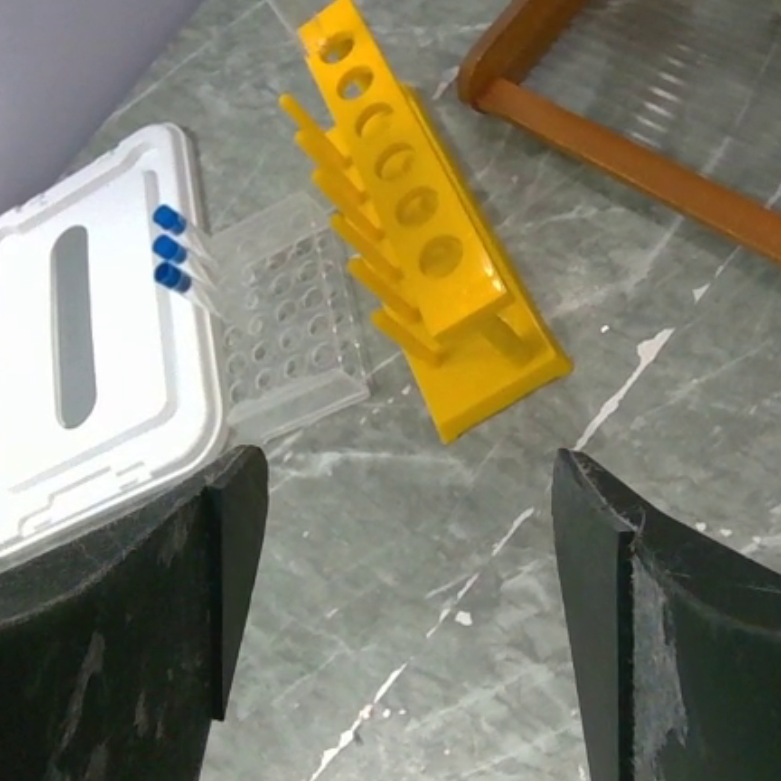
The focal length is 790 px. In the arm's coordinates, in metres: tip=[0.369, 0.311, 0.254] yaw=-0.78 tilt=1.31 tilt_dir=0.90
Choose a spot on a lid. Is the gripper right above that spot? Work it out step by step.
Lid: at (91, 389)
Going straight down, the gripper lands at: (637, 612)
Error right in the picture ≈ -0.345 m
Error up in the picture ≈ 0.155 m
Picture right, in the arm's axes = (cos(yaw), sin(yaw)) = (cos(-0.78), sin(-0.78)) = (0.711, -0.703)
Picture up, in the arm's axes = (-sin(yaw), cos(yaw)) = (0.703, 0.711)
Move = error right × picture right + error up × picture up = -0.345 × (0.711, -0.703) + 0.155 × (0.703, 0.711) = (-0.136, 0.353) m
New position = tip + move = (0.369, 0.311) + (-0.136, 0.353) = (0.233, 0.664) m
Distance to move = √((-0.136)² + 0.353²) = 0.378 m
Lined up (within 0.02 m)? 0.378 ≥ 0.02, so no
